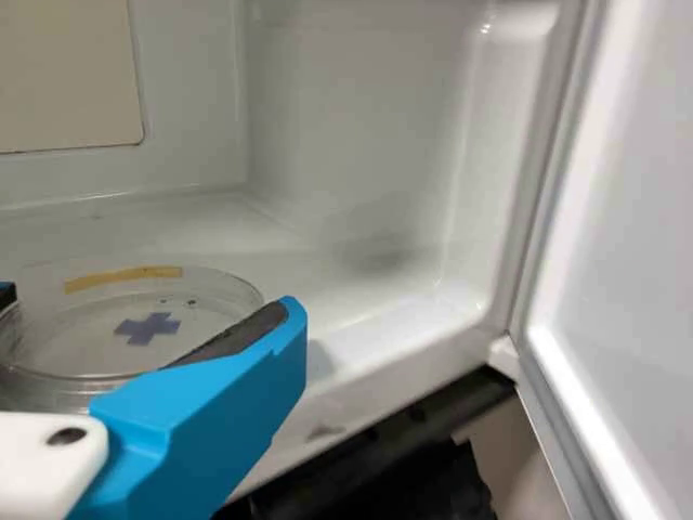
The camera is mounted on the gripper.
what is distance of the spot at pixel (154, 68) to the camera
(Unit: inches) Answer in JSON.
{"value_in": 13.7}
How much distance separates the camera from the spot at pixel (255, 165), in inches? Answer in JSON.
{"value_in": 15.6}
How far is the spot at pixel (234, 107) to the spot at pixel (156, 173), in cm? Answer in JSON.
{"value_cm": 7.9}
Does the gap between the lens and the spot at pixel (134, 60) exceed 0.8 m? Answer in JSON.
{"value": false}
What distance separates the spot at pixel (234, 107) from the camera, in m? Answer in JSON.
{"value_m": 0.385}
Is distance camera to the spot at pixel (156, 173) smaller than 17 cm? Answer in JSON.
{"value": false}
